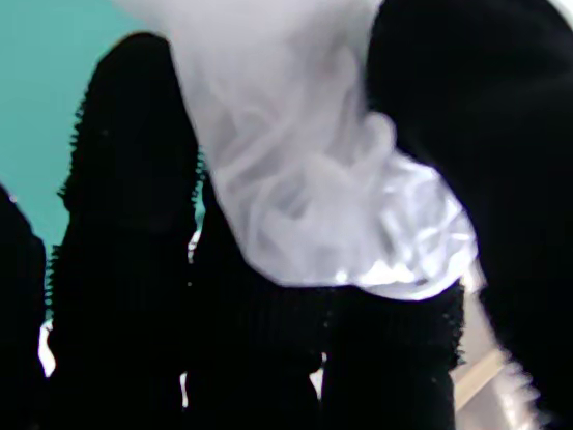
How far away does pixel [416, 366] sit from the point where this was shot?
Around 10.4 centimeters.
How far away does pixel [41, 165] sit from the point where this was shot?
Around 16.6 centimeters.
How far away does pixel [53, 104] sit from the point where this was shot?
Around 16.8 centimeters.
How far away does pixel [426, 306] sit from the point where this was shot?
Around 10.6 centimeters.
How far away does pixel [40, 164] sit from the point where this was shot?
Around 16.6 centimeters.
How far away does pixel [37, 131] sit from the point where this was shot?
Around 16.6 centimeters.
